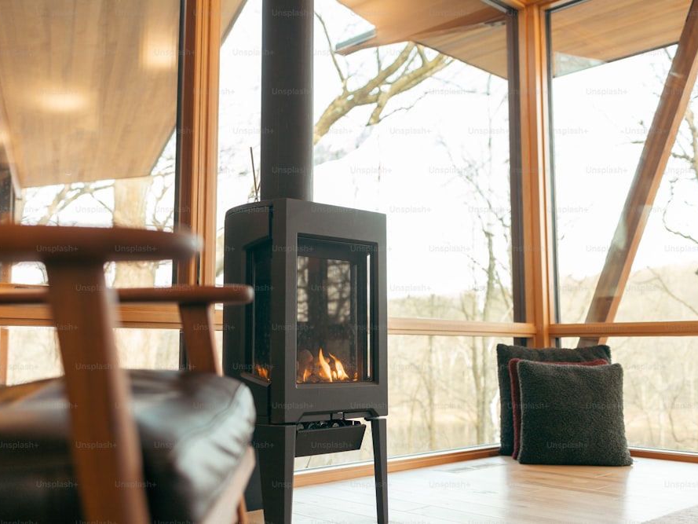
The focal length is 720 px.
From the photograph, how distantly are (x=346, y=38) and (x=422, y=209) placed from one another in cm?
96

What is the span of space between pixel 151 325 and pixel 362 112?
63.5 inches

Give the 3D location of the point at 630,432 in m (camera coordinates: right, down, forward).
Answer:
(1.53, 0.93, 3.97)

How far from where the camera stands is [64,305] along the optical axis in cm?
69

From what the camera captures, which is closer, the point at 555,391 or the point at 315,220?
the point at 315,220

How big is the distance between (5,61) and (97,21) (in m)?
0.41

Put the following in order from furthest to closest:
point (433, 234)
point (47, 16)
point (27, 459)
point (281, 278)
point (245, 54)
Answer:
point (433, 234) → point (245, 54) → point (47, 16) → point (281, 278) → point (27, 459)

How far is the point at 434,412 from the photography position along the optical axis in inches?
152

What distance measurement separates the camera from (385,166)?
3703 millimetres

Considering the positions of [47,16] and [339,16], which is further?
[339,16]

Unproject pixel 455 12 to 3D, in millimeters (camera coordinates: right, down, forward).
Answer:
(634, -1483, 4305)

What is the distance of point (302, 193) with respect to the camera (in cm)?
238

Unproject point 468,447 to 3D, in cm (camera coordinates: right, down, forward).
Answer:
(64, 100, 391)

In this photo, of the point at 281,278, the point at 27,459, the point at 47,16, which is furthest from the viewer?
the point at 47,16

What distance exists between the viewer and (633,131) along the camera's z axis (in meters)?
4.19

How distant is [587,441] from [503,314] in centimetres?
98

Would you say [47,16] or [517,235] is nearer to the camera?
[47,16]

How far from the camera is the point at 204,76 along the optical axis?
9.74 ft

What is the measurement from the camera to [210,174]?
115 inches

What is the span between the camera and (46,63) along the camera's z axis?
2582 millimetres

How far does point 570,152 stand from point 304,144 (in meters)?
2.53

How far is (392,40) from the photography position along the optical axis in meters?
3.85

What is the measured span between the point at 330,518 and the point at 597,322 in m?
2.36
